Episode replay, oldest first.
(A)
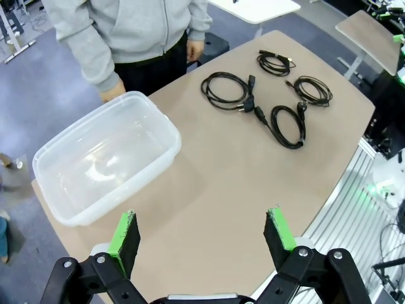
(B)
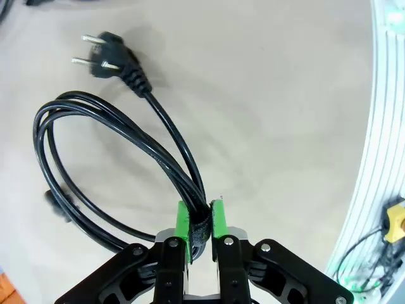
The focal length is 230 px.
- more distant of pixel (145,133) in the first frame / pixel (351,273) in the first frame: pixel (145,133) in the first frame
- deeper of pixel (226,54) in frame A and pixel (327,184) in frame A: pixel (226,54) in frame A
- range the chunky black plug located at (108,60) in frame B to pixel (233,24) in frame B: 10 cm
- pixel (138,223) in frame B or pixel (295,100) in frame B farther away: pixel (138,223) in frame B
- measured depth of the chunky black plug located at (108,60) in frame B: 14 cm
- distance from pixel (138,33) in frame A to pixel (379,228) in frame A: 110 cm
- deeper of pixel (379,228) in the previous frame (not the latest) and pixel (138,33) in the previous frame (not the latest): pixel (379,228) in the previous frame (not the latest)
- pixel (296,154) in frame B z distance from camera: 21 cm
